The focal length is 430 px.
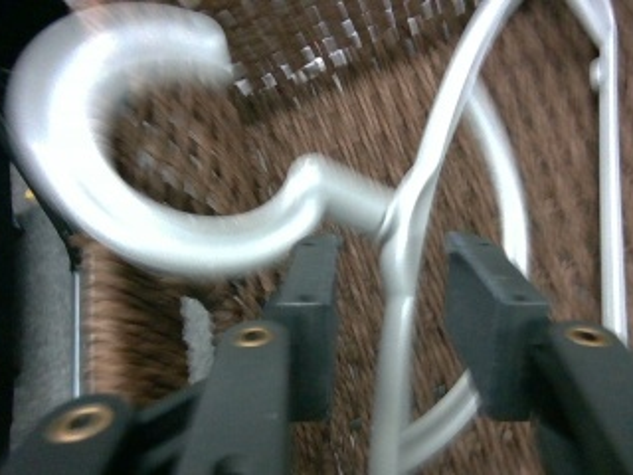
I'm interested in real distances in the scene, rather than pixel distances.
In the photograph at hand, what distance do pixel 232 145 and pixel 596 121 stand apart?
17.2 cm

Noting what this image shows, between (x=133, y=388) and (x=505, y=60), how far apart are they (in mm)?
226

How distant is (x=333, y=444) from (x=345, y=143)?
142mm

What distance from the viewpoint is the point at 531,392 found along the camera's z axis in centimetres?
7.2

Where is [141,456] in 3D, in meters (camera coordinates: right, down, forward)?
(-0.024, 0.030, 0.061)

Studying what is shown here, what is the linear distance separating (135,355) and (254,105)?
7.06 inches

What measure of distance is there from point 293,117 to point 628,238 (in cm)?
17.3

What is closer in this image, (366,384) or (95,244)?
(95,244)

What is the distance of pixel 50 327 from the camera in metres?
0.98

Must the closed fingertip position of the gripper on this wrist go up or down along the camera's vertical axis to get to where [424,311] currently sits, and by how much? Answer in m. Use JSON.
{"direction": "down", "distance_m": 0.025}

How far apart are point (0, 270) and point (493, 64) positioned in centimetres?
104.5

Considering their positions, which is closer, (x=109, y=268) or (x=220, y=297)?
(x=109, y=268)

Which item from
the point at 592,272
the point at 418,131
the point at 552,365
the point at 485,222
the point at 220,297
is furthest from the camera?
the point at 418,131

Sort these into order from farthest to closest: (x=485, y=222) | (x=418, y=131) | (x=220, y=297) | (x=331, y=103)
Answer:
(x=331, y=103), (x=418, y=131), (x=485, y=222), (x=220, y=297)

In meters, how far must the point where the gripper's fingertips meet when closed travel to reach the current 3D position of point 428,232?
0.09

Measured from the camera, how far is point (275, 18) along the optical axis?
213 mm

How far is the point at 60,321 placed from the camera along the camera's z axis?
0.98 metres

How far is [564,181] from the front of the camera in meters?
0.18

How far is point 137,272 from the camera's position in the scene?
10.7cm

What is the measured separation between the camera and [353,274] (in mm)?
198

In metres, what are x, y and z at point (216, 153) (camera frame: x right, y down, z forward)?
(-0.039, -0.033, 0.173)

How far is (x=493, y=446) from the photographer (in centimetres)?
15.3

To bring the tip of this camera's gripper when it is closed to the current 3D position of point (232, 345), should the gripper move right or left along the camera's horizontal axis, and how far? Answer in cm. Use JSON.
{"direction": "left", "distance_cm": 3.4}

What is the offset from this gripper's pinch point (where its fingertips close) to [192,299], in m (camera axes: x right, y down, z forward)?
(-0.055, 0.010, 0.012)

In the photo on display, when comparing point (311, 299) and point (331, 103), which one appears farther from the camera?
point (331, 103)

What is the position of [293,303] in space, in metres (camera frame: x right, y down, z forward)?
(-0.004, 0.012, 0.076)

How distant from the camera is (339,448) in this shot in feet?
0.56
